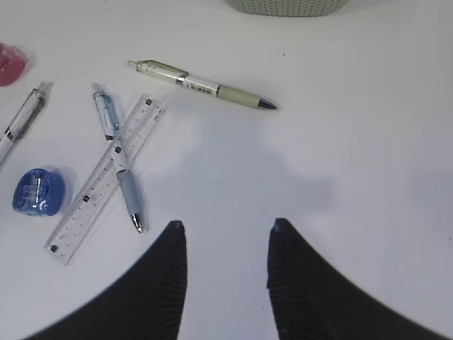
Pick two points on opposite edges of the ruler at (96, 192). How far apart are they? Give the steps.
True span ~ 16.2 cm
Edges: (55, 257), (157, 100)
Apparent span = sqrt((157 - 55)**2 + (257 - 100)**2) = 187 px
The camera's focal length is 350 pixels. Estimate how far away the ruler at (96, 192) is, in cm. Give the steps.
Depth = focal length * true span / apparent span = 350 * 16.2 / 187 = 30.3 cm
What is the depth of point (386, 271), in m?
0.260
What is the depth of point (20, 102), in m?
0.345
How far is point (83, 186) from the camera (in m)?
0.311
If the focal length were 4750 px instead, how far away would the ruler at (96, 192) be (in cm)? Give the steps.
Depth = focal length * true span / apparent span = 4750 * 16.2 / 187 = 411.5 cm
